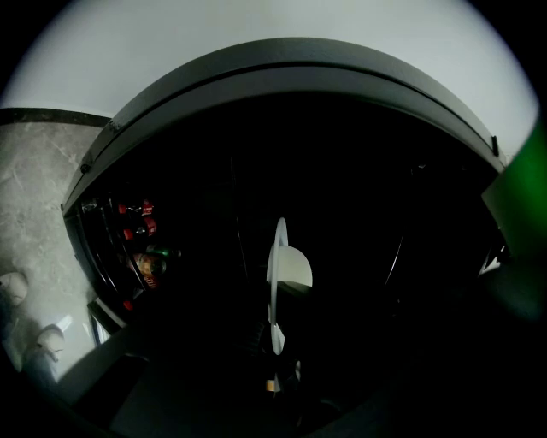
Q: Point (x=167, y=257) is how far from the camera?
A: 0.291 m
